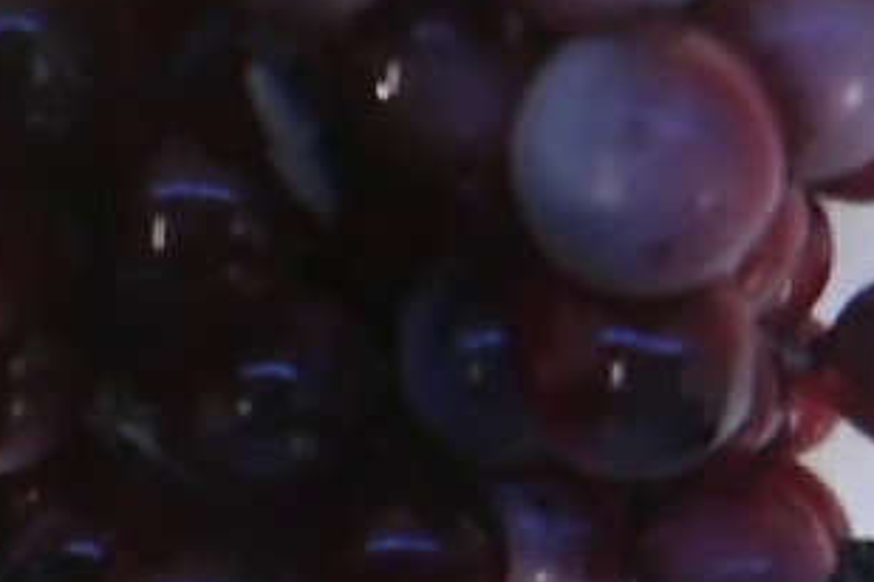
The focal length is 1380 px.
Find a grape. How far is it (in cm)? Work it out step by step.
Location: (646, 142)
Endpoints: (514, 185), (779, 141)
Apparent size = √((779 - 514)² + (185 - 141)²) = 269 px
Real size ≈ 1.8 cm
Distance = focal length · real size / apparent size = 1380 · 1.8 / 269 = 9.2 cm
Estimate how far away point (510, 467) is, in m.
0.12
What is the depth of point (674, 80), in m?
0.09
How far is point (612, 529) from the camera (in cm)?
12.4
